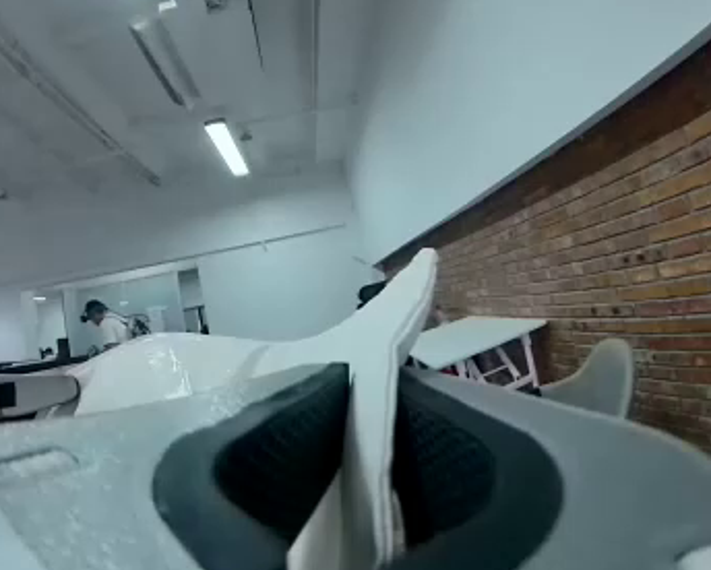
Camera-to-chair located at (596, 374) range? Use m. Tell me briefly. -> The camera is 0.84 meters from the chair located at (596, 374).
Say which is nearer to the lens: point (552, 201) or point (534, 261). Tell me briefly. -> Point (552, 201), it seems.
What is the Euclidean distance between point (495, 356) and the chair located at (596, 374)? Use m. Tell me briefly. -> Straight line: 0.63 meters.
How much distance separates the camera from point (325, 191)? Use m. Tell me briefly. -> About 4.49 meters.
Could you estimate how far point (313, 160) is from the camera? Use m. Tell me briefly. -> About 4.36 meters from the camera.
